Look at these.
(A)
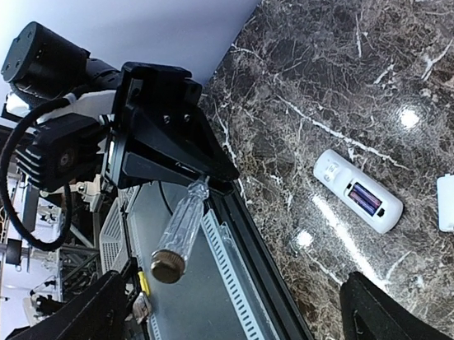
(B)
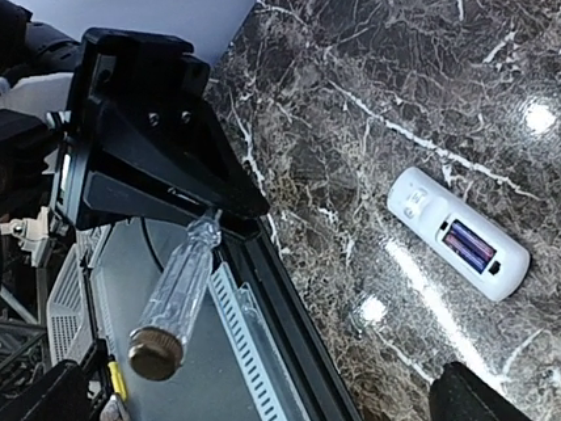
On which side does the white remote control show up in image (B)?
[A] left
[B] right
B

